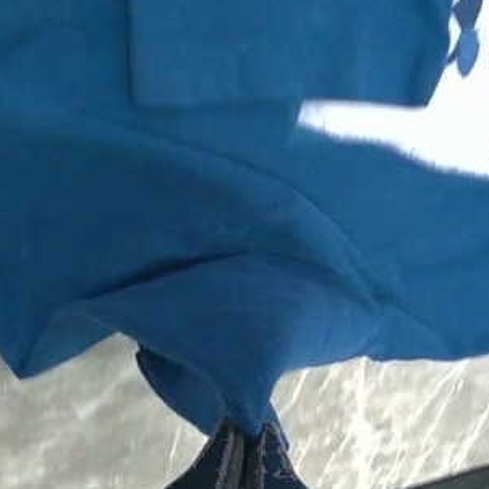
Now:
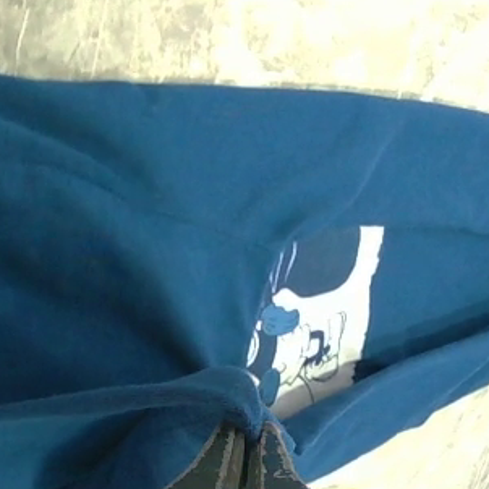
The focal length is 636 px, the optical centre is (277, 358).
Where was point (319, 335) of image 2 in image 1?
out of view
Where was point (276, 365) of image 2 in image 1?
[478, 26]
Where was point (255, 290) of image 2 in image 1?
out of view
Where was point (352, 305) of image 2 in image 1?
out of view
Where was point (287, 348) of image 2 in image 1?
out of view
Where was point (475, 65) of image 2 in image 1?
out of view
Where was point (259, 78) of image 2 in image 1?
out of view
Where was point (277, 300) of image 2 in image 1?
out of view
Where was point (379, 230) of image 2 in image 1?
out of view
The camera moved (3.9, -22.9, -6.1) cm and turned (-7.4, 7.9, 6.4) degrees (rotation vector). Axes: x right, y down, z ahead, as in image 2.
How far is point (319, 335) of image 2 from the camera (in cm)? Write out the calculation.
Same point in image 1: out of view, so can't triangulate
Depth ≈ 39.4 cm
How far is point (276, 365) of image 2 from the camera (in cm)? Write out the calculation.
Same point in image 1: (478, 26)
Lens distortion: small
Corrected for the turn = (478, 26) rotated by (7.4, -7.9, -6.4) degrees = (353, -91)
Parallax in y = -91 − 365 = -456 px
Pixels from centre = -91 − 358 = -449 px
Depth = (focal length × move down − pixels from centre × move ahead) / parallax = (636 × (-22.9) − (-449) × (-6.1)) / (-456) = (-14564.4 − 2738.9) / (-456) = -17303.3 / (-456) = 37.9 cm
